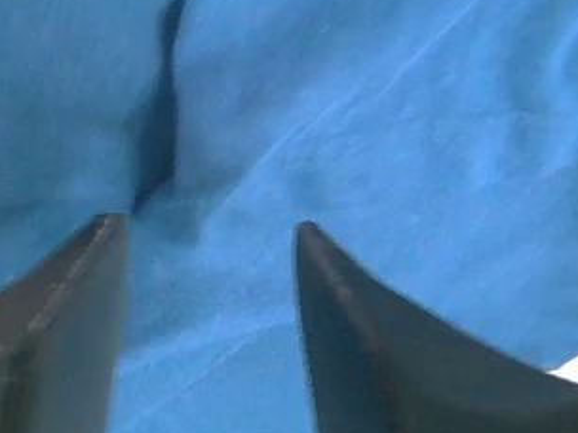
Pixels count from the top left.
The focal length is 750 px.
what's the real distance pixel (86, 209) to pixel (542, 285)
I need it in cm. No need to be exact. Spell it out.
Nineteen centimetres.

what's the real distance pixel (77, 213) to pixel (447, 150)
I need it in cm. No need to be exact. Spell it out.
Eleven centimetres.

what's the real distance pixel (75, 120) to pixel (200, 101)
I need it in cm. No need to be exact. Spell it out.
Three centimetres.

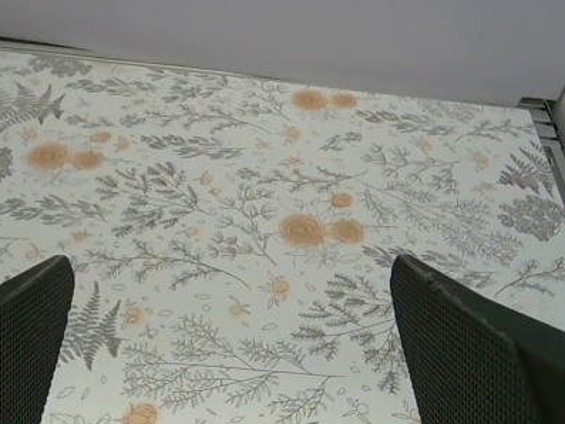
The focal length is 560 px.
what's the real distance pixel (456, 346) to pixel (53, 127)
I need it in cm. No need to be exact. Spell it out.
Fifty-five centimetres.

what's the real distance pixel (285, 26) to pixel (380, 87)
I need it in cm. No need to be exact. Spell it out.
Fourteen centimetres.

what's the real distance pixel (403, 47) to pixel (461, 325)
I need it in cm. No need to be exact. Spell it out.
Sixty centimetres.

